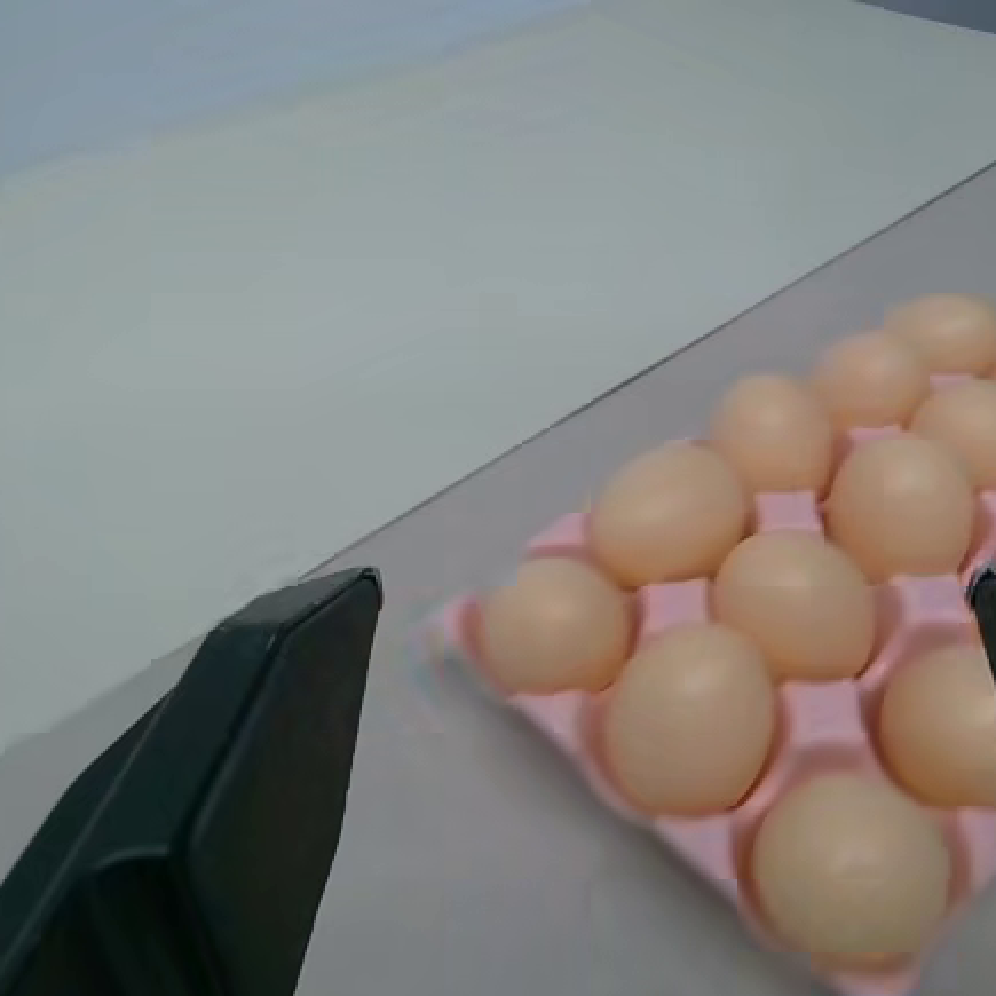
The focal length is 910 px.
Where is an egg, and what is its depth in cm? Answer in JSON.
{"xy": [690, 722], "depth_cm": 18.7}
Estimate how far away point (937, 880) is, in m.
0.175
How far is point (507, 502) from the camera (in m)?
0.296
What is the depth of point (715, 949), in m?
0.186
